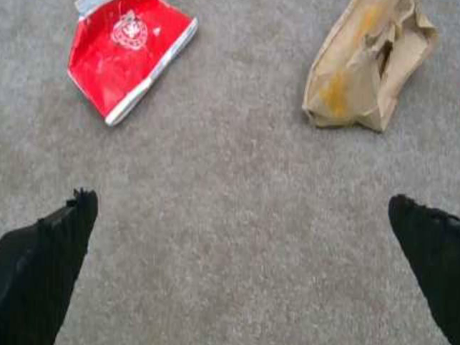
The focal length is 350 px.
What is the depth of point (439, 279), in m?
0.10
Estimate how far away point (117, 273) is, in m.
0.30
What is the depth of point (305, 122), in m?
0.39
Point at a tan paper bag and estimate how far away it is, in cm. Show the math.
Location: (366, 62)
Edges: (331, 28), (410, 75)
Size in pixels = sqrt((410 - 331)**2 + (75 - 28)**2) = 92 px
Real size ~ 9.8 cm
Depth = focal length * real size / size in pixels = 350 * 9.8 / 92 = 37.3 cm
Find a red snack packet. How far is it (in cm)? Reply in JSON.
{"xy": [129, 42], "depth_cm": 39.0}
